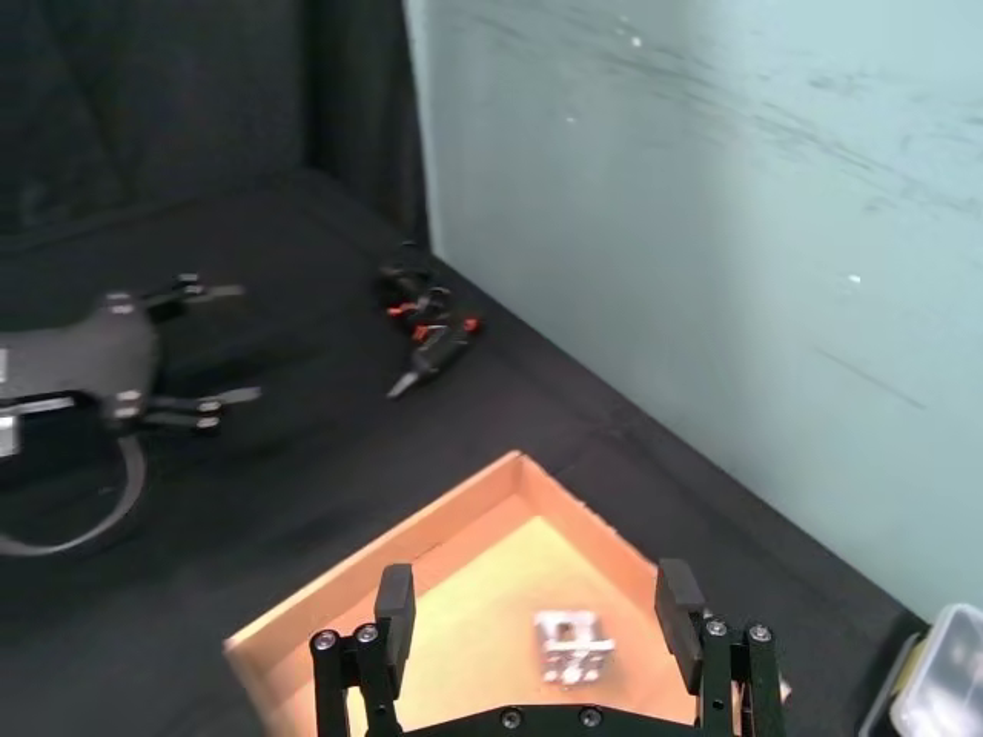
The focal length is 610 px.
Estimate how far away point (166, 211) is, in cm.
68.3
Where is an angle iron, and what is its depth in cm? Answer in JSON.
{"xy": [572, 647], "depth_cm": 30.6}
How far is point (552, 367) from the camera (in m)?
0.517
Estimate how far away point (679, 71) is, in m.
0.620
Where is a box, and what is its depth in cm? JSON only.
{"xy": [484, 614], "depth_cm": 35.6}
